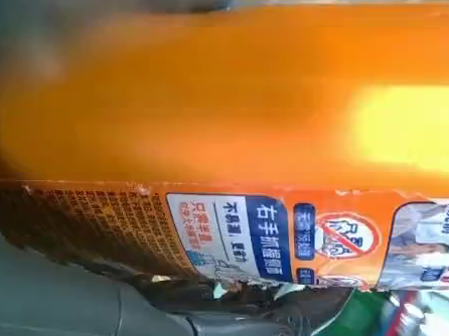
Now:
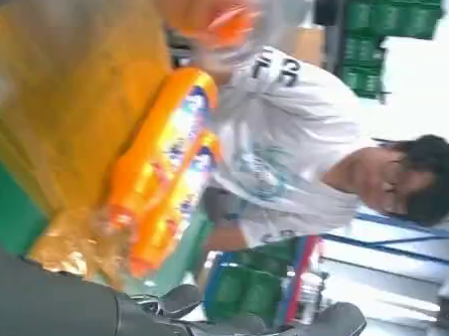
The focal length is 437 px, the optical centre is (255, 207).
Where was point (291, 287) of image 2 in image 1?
[392, 318]
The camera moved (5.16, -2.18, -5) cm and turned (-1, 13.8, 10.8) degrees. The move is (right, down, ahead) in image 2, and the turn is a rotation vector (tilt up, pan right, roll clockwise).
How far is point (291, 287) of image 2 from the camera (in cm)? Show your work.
Match in image 1: (392, 318)
Lens distortion: small
With the camera's turn undone = (392, 318) rotated by (1, -13.8, -10.8) degrees = (299, 288)
Shift in x = 299 − 291 = 8 px, too small to triangulate
Estimated depth ≈ 309.9 cm
